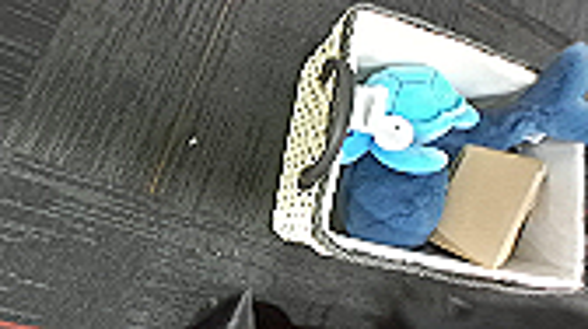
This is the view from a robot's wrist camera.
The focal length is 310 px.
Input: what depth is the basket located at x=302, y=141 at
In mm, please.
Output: 430 millimeters.
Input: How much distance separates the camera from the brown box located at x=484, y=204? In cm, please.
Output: 38.0 centimeters.
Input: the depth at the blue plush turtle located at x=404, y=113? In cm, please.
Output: 39.9 centimeters.
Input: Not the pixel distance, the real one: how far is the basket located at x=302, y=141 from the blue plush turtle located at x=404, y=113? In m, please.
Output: 0.136 meters.
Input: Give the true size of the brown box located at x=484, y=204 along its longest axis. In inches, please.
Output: 5.3 inches.
